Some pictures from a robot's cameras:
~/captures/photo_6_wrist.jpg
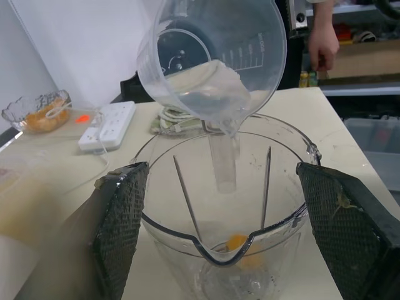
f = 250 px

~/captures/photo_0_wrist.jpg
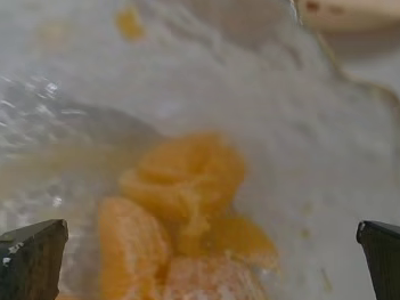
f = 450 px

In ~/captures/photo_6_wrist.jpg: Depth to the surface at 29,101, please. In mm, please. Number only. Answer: 671
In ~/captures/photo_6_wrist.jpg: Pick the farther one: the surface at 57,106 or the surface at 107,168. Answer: surface at 57,106
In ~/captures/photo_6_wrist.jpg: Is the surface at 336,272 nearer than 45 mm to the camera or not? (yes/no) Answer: No
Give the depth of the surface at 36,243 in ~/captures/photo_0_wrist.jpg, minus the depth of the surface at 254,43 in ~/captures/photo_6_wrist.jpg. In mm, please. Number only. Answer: -82
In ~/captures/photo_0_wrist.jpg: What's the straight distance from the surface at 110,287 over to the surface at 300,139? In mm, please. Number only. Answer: 79
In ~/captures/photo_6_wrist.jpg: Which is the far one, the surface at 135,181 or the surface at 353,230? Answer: surface at 135,181
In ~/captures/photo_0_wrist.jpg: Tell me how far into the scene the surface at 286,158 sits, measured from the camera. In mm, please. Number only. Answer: 155
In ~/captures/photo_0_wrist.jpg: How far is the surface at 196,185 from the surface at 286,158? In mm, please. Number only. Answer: 37
